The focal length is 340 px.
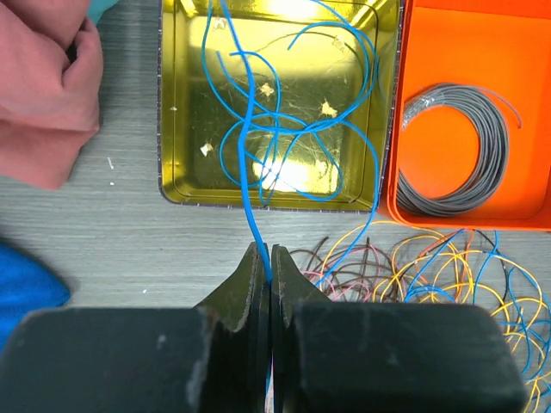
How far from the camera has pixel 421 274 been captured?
331 millimetres

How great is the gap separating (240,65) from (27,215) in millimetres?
225

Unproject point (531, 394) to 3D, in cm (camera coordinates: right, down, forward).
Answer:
(27.9, 20.3, 36.6)

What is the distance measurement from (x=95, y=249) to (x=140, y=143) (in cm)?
10.3

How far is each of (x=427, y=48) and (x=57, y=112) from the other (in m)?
0.29

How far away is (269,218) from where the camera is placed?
12.17 inches

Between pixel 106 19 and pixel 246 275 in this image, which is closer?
pixel 246 275

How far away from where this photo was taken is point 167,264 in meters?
0.31

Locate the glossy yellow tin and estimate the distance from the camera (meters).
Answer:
(172, 103), 0.267 meters

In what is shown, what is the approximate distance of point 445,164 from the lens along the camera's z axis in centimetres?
31.4

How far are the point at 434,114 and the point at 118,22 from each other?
0.923 feet

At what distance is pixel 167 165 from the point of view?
0.825 feet

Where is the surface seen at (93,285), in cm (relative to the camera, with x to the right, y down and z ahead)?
(-16.6, 7.0, 30.5)

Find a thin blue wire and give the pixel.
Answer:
(246, 155)

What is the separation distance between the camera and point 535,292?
1.141 feet

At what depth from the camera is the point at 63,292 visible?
29.1 centimetres

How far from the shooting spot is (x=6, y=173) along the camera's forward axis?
24.8 centimetres

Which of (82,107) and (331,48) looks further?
(331,48)

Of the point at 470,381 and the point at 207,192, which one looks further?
the point at 207,192
